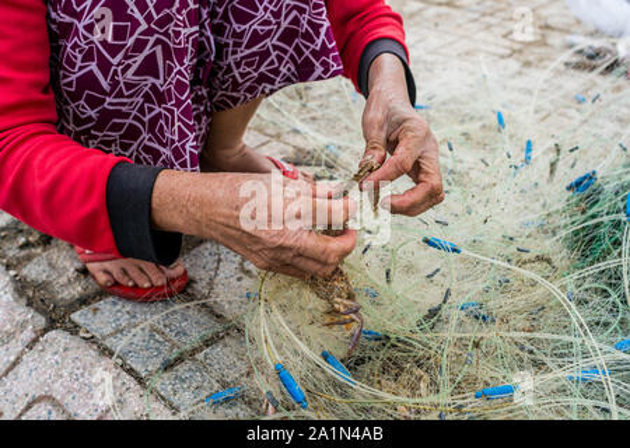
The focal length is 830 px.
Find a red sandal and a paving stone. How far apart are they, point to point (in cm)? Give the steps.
Red sandal: at (135, 290), depth ≈ 86.6 cm
Paving stone: at (116, 315), depth ≈ 85.2 cm
Difference across the image ≈ 2.9 cm
Depth difference = 86.6 − 85.2 = 1.4 cm
Total distance = √(difference across the image² + depth difference²) = √(2.9² + 1.4²) = 3.2 cm
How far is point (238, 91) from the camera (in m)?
0.85
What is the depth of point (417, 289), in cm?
86.1
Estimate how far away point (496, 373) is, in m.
0.77
